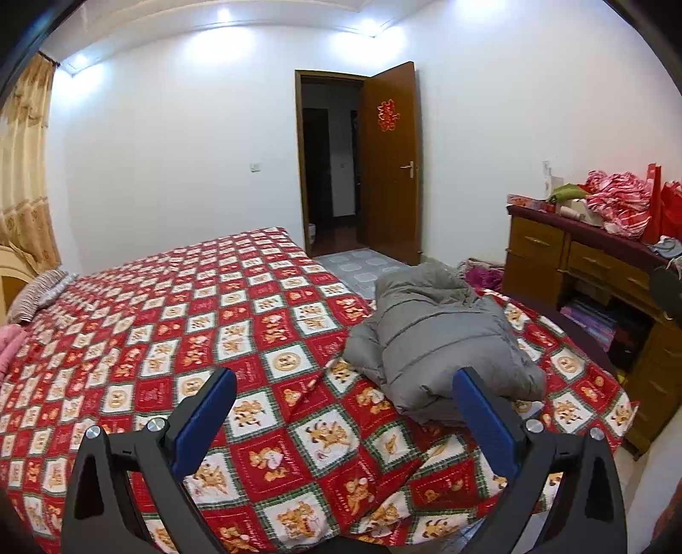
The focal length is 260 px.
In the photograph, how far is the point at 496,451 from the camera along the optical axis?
6.5 centimetres

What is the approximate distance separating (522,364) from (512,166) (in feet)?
5.018

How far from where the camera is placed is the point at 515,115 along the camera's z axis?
3.512ft

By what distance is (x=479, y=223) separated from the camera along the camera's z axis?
65.03 inches

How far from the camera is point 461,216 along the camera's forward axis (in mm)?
1803

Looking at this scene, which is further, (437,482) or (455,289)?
(455,289)

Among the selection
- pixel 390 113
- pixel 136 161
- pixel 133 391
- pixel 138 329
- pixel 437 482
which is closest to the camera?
pixel 437 482

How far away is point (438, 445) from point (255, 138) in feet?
8.122

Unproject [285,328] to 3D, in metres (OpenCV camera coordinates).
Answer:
(-0.127, 0.080, 0.555)

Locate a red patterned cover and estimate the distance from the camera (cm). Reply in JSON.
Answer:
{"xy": [192, 324], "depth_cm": 57.7}

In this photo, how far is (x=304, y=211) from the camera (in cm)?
247.2

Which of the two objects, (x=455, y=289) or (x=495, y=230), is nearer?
(x=455, y=289)

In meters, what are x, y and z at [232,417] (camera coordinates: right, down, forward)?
(-0.173, 0.195, 0.346)

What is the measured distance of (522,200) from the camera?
886 millimetres

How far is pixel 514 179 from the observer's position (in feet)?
4.160

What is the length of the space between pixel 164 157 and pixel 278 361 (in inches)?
87.71

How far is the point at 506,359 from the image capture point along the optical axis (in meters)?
0.278

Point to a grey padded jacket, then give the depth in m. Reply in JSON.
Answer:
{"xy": [435, 337], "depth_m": 0.320}

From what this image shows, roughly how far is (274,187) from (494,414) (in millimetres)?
2484
